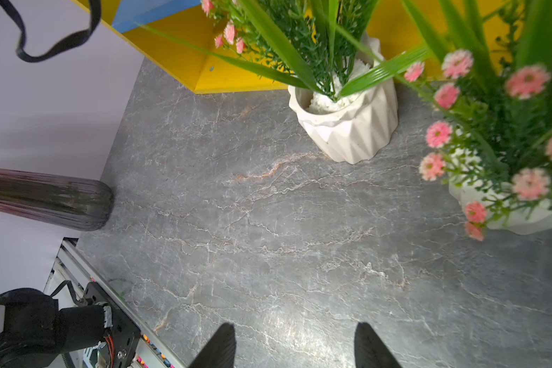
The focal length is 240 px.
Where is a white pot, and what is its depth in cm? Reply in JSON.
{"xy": [350, 134], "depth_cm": 20.4}
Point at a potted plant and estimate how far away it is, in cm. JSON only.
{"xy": [528, 140], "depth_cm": 9.9}
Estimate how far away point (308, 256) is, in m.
0.261
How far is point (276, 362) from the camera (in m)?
0.254
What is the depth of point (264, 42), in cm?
13.5
